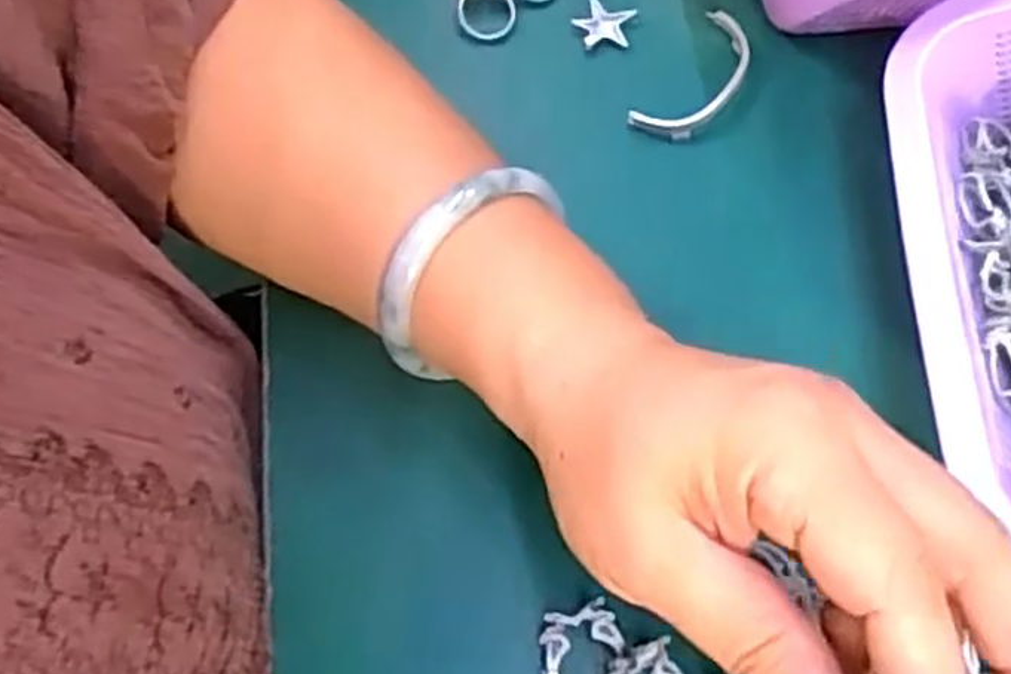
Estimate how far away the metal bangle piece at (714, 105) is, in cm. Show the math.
Edges: (736, 20), (645, 134)
True size: about 5.6 cm
Size in the image = sqrt((736 - 645)^2 + (134 - 20)^2) = 146 px
Focal length: about 990 px
Distance = focal length * true size / size in the image = 990 * 5.6 / 146 = 38.0 cm
